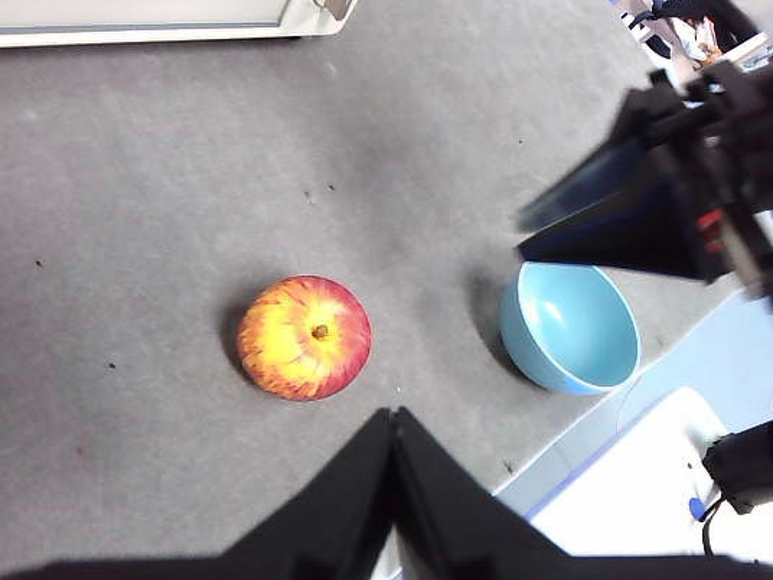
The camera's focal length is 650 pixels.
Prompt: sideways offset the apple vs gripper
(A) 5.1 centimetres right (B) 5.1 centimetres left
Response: B

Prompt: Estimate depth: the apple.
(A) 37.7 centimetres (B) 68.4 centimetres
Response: A

